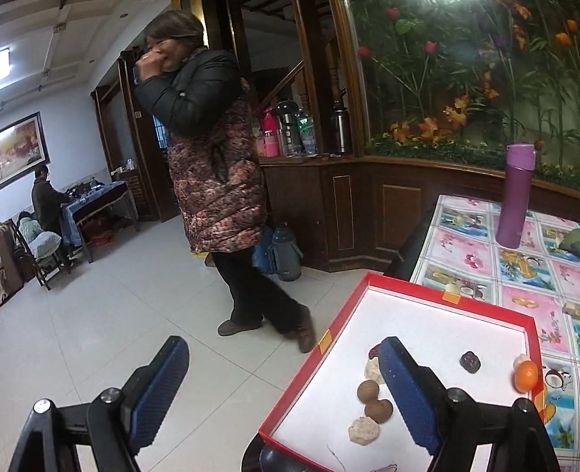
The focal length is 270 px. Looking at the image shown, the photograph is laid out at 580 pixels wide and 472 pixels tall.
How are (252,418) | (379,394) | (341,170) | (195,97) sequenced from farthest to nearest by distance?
(341,170)
(252,418)
(195,97)
(379,394)

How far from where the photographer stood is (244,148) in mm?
872

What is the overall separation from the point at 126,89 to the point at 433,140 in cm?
350.9

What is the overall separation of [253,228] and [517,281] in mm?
816

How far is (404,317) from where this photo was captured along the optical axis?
0.319 m

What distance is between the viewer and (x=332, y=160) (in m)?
1.538

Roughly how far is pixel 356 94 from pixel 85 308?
257.4 cm

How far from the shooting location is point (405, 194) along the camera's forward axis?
1.422 metres

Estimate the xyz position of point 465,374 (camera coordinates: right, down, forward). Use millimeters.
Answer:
(197, 146, 224)

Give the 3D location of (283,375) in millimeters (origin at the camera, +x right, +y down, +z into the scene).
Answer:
(-28, 630, 1118)

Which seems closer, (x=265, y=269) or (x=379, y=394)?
(x=379, y=394)

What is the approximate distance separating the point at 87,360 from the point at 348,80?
2.320 m

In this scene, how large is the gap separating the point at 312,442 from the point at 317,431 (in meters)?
0.012

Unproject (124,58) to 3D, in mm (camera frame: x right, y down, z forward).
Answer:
(-2103, -2392, 2477)

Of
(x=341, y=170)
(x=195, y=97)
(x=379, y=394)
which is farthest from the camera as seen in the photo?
(x=341, y=170)

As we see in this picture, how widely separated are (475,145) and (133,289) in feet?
8.588

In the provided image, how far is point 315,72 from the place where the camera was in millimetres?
1438

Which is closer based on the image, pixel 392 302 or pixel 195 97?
pixel 392 302

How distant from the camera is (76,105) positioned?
10.397 ft

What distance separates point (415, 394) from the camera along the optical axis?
7.0cm

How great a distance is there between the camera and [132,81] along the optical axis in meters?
2.679

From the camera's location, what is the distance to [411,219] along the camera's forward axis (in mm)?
1464

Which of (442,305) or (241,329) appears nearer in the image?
(442,305)
